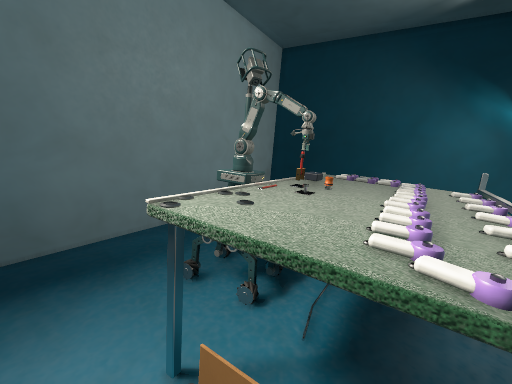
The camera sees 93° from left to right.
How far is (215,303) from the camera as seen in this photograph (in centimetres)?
156.7

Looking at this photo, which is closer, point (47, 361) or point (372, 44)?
point (47, 361)

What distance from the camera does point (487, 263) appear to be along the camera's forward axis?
0.617 metres

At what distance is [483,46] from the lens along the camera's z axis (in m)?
2.977

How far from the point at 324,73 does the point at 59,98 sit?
368.1 cm

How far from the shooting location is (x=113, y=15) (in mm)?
2092

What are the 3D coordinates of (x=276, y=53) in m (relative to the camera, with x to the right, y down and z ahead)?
(0.364, -2.462, 4.287)

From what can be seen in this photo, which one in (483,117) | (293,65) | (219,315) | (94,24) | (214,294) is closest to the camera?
(219,315)

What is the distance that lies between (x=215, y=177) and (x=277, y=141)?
172.4 centimetres

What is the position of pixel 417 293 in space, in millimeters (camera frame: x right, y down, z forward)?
(305, 192, 455)

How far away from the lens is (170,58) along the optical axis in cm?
260.7

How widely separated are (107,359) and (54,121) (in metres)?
1.769

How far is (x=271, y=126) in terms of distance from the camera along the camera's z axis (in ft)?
15.004

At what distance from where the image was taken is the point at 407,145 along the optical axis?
11.575ft

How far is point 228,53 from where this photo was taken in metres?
3.311

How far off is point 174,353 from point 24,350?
0.743 meters

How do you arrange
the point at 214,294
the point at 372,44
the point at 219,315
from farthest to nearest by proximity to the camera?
1. the point at 372,44
2. the point at 214,294
3. the point at 219,315

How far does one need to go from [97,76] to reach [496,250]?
2739 millimetres

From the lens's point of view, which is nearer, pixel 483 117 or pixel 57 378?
pixel 57 378

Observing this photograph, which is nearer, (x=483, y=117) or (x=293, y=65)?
(x=483, y=117)

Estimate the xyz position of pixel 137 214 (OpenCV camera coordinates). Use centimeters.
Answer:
(-127.8, 24.3, 260.2)

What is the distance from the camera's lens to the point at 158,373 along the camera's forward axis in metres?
1.071

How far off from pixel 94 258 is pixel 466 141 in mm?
4432
